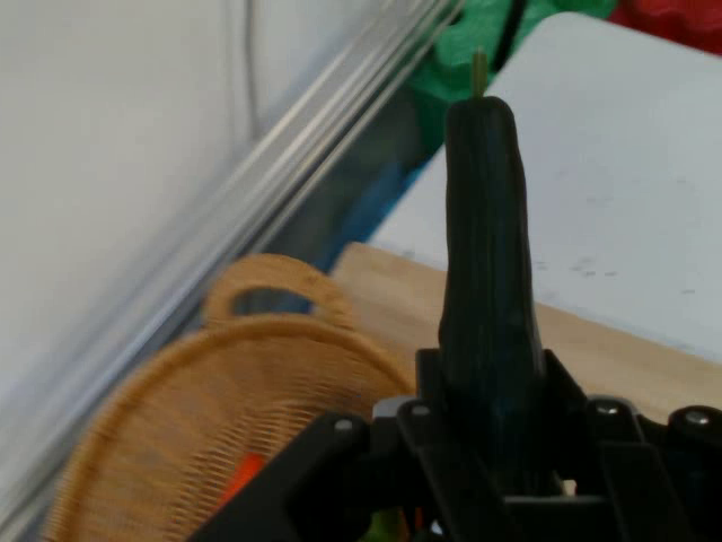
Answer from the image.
Which is the more distant of point x=269, y=104 and point x=193, y=503? Answer in a sentence. Of point x=269, y=104 and point x=193, y=503, the one farther from the camera is point x=269, y=104.
Which one is less deep in the scene, the cucumber @ x=487, y=272 or point x=272, y=127? Answer in a sentence. Of the cucumber @ x=487, y=272 and point x=272, y=127, the shallower in depth is the cucumber @ x=487, y=272.
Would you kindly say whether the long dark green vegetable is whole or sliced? It looks whole.
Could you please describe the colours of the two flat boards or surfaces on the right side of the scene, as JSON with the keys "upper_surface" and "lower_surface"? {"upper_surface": "white", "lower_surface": "light tan"}
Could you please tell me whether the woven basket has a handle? Yes, it does.
